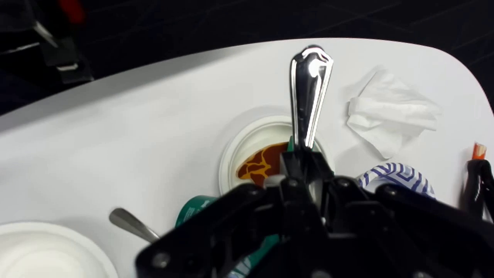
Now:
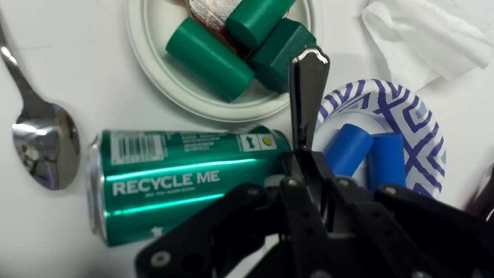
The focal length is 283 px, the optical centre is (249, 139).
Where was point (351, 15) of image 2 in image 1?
[340, 124]
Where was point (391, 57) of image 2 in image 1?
[374, 140]
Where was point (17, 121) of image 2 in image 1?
out of view
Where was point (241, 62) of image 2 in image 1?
hidden
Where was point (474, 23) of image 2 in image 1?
[418, 102]
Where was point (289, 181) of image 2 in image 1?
on the gripper
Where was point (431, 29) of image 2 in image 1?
[393, 120]
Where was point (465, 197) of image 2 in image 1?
[457, 194]
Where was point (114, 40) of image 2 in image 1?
hidden
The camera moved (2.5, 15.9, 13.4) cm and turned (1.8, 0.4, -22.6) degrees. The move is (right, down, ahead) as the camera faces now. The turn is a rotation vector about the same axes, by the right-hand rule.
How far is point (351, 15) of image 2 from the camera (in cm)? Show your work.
Same point in image 1: (340, 124)
Lens distortion: small
With the camera's turn undone = (340, 124) rotated by (-1.8, -0.4, 22.6) degrees = (335, 168)
Disparity in y = 168 − 15 = 153 px
Pixels from centre = 168 − 139 = 29 px
Depth = (focal length × move down − pixels from centre × move ahead) / disparity = (283 × 15.9 − 29 × 13.4) / 153 = (4499.7 − 388.6) / 153 = 4111.1 / 153 = 26.9 cm
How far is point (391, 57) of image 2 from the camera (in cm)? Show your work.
Same point in image 1: (374, 140)
Lens distortion: small
With the camera's turn undone = (374, 140) rotated by (-1.8, -0.4, 22.6) degrees = (360, 196)
Disparity in y = 196 − 57 = 139 px
Pixels from centre = 196 − 139 = 57 px
Depth = (focal length × move down − pixels from centre × move ahead) / disparity = (283 × 15.9 − 57 × 13.4) / 139 = (4499.7 − 763.8) / 139 = 3735.9 / 139 = 26.9 cm
